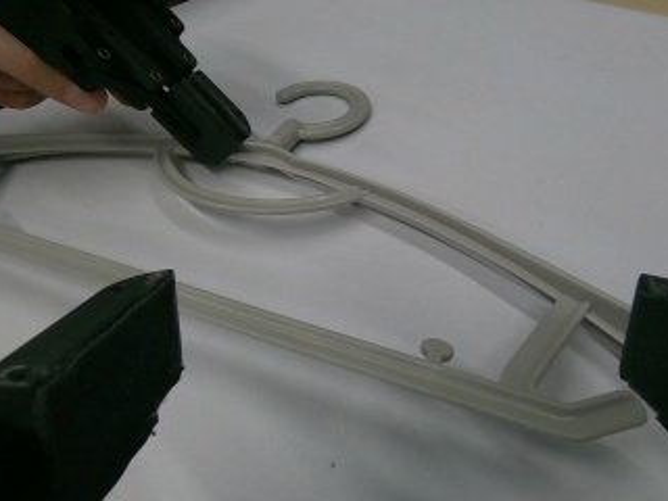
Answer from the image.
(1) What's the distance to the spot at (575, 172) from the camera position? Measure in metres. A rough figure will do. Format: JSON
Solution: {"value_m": 0.22}
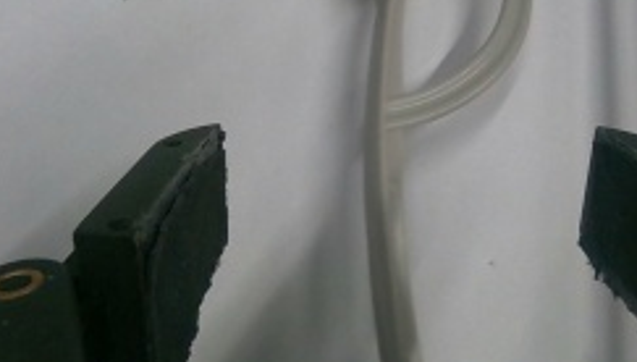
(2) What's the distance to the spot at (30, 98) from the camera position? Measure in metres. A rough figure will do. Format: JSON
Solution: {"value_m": 0.15}
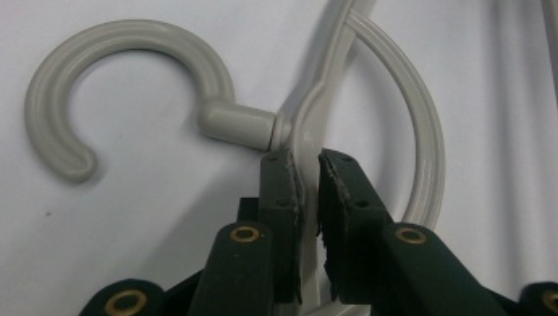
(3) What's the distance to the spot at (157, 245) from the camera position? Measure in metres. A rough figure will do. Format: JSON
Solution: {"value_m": 0.11}
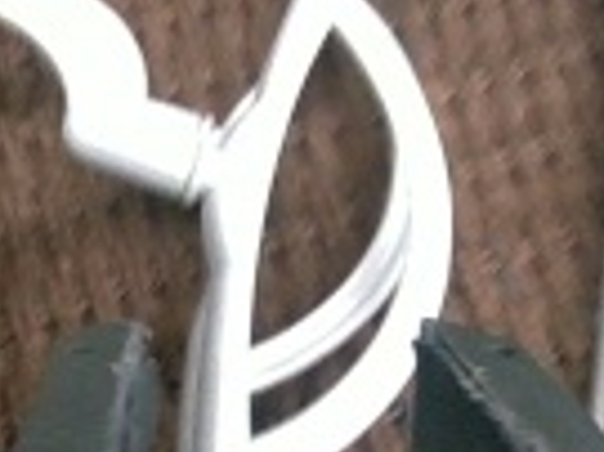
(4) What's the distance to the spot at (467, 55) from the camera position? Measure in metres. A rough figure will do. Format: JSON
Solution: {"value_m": 0.28}
